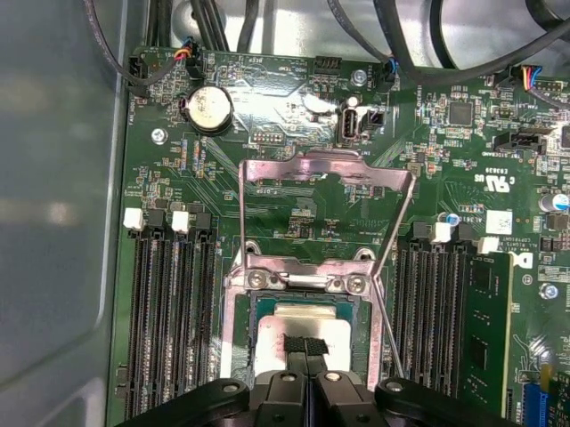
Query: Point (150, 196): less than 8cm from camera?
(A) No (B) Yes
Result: (A)
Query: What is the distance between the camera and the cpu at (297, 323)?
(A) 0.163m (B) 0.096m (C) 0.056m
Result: (A)
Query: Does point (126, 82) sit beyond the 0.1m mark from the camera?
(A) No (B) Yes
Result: (B)
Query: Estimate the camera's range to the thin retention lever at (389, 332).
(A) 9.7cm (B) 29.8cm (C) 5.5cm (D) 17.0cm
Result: (D)
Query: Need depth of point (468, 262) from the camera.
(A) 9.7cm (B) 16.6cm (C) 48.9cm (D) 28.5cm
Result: (B)
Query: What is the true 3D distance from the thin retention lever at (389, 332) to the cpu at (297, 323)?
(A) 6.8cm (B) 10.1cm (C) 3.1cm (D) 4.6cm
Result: (D)
